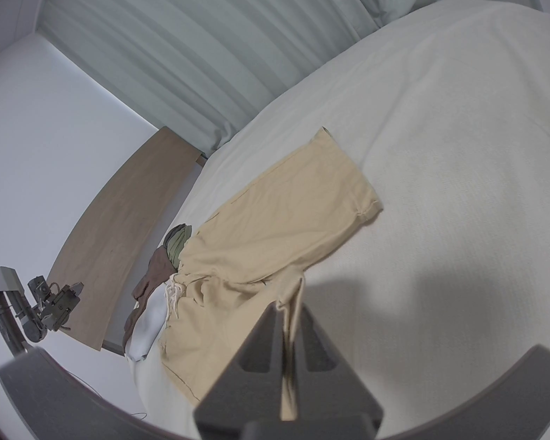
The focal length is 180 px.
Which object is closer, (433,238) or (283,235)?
(433,238)

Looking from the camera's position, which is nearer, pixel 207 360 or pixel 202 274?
pixel 207 360

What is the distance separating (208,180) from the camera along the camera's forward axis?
896 millimetres

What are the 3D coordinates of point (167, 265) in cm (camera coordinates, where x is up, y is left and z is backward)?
(-15.2, 35.5, -54.7)

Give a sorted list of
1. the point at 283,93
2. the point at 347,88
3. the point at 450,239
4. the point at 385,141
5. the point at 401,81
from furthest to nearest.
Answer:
the point at 283,93, the point at 347,88, the point at 401,81, the point at 385,141, the point at 450,239

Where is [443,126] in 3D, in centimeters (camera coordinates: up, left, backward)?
(10.0, -18.4, -13.4)

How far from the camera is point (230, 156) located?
84.0cm

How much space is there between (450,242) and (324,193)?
0.145 metres

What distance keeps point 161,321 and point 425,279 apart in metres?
0.572

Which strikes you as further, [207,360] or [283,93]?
[283,93]

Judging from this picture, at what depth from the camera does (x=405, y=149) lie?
161mm

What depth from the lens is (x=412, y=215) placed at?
12.8cm

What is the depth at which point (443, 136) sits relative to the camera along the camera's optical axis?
13.0cm

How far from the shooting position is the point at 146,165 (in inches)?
41.85

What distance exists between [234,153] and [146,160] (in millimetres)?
748

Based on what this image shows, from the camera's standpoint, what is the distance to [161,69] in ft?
2.830

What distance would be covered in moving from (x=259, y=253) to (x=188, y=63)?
4.324ft

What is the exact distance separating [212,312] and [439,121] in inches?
14.35

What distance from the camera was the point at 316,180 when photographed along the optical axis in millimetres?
244

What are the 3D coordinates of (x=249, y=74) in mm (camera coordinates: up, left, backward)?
(868, 167, -899)

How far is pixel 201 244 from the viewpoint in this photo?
379 millimetres

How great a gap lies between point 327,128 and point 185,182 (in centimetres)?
119.5

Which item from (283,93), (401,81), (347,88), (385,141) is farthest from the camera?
(283,93)
